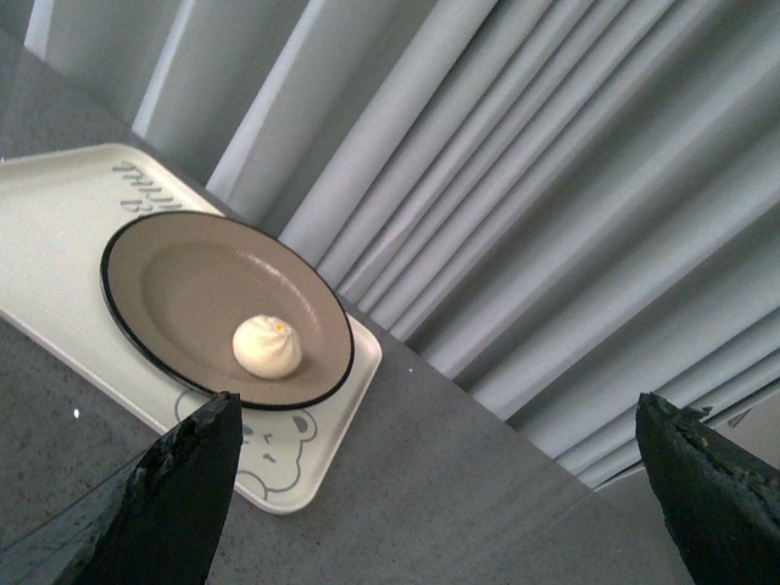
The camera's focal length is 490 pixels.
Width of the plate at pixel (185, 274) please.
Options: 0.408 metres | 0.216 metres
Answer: 0.216 metres
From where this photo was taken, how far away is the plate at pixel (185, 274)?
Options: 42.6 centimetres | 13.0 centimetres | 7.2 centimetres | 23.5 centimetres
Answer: 42.6 centimetres
